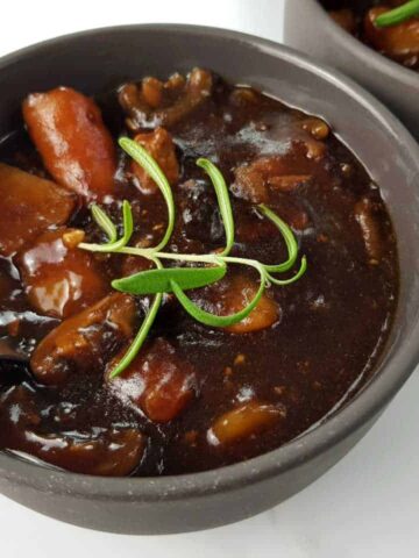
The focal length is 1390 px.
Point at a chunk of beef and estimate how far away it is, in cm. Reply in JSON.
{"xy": [85, 340], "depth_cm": 37.3}
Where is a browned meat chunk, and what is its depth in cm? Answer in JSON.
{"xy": [91, 450], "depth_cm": 36.0}
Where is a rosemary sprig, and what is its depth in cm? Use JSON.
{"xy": [186, 274], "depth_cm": 37.4}
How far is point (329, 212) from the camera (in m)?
0.417
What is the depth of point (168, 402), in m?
0.368
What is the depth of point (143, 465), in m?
0.362
